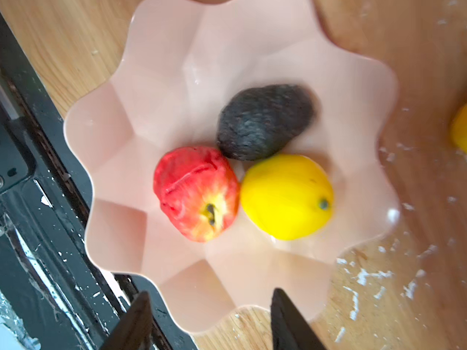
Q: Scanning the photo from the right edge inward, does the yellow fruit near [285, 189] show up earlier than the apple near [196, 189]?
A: yes
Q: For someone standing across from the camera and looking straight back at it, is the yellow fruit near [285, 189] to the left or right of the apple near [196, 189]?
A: left
